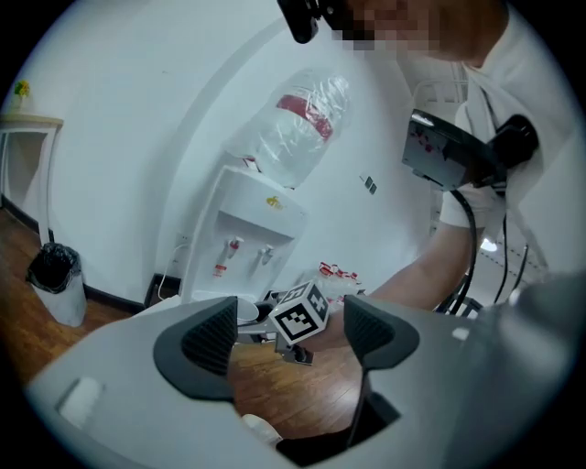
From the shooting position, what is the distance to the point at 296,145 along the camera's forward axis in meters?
0.349

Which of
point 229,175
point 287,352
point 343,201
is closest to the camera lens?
point 287,352

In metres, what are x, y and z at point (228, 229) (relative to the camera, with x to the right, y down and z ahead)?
(-0.169, -0.010, 0.339)

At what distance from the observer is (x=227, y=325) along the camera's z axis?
0.219ft

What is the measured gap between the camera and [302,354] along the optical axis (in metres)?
0.212

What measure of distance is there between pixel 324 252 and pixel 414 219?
2.265 metres

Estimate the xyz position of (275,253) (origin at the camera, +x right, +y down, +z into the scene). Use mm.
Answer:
(-61, 67, 452)

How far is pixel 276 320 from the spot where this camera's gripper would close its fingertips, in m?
0.115

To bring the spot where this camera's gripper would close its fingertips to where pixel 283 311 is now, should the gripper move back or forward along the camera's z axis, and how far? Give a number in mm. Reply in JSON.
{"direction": "forward", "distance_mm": 77}

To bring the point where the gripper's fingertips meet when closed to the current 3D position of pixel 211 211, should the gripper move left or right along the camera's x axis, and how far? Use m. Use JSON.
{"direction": "left", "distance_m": 0.193}

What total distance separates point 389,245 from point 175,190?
2.497 m

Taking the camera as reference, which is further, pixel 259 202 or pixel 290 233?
pixel 290 233

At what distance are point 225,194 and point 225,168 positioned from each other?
58mm

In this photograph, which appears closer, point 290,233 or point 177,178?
point 290,233

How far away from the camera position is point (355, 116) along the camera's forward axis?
33.77 inches

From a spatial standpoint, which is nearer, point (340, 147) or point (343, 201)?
point (340, 147)

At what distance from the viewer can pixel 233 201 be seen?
298 millimetres

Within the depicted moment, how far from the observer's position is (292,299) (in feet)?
0.656

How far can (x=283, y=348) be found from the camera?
189mm

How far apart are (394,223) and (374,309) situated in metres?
2.174

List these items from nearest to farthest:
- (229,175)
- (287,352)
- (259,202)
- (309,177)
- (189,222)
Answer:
(287,352) < (229,175) < (259,202) < (189,222) < (309,177)

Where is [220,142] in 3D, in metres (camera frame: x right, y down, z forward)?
(-0.352, -0.437, 0.548)

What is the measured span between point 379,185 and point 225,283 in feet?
5.157

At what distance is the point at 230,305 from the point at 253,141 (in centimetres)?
39.4

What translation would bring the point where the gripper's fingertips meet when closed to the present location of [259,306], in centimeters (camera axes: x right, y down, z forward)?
(-8.5, 11.5, 18.0)

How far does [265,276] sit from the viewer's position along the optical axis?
483mm

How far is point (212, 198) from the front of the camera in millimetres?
277
